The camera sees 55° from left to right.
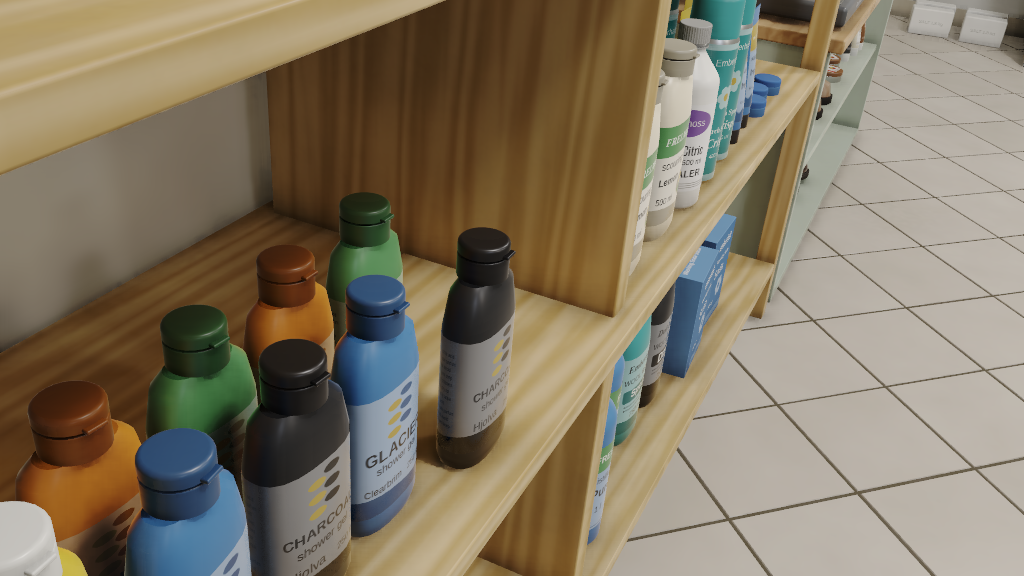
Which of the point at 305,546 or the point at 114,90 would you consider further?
the point at 305,546

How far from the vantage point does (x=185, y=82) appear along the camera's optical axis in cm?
27.5

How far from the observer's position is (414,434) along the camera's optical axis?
2.084 ft

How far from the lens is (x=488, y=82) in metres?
0.835

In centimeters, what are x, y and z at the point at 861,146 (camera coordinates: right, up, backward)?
(95.7, 38.8, -267.0)

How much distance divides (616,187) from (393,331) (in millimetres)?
320

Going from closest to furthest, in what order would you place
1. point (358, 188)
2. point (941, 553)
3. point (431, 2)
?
point (431, 2), point (358, 188), point (941, 553)

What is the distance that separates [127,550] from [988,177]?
101.26 inches

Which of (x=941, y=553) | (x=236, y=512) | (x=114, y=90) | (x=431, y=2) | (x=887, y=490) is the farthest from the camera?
(x=887, y=490)

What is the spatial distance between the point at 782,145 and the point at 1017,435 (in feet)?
1.993

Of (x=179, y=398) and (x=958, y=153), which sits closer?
(x=179, y=398)

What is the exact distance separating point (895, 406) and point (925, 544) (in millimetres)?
326

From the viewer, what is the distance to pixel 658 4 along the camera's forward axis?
0.741 meters

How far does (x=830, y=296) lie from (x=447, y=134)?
127.0cm

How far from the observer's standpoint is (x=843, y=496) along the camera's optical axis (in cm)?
142.3

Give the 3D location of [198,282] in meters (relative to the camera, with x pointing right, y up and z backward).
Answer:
(-0.284, 0.005, -0.883)

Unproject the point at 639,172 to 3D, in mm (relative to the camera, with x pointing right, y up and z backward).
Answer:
(108, 97, -822)

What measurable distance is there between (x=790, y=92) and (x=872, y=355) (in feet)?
1.793

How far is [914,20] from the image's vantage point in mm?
3748

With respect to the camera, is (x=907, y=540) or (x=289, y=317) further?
(x=907, y=540)

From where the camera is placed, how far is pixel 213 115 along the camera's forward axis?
93.2 cm

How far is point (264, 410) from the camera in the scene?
1.653ft

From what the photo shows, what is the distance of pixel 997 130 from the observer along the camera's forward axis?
112.94 inches
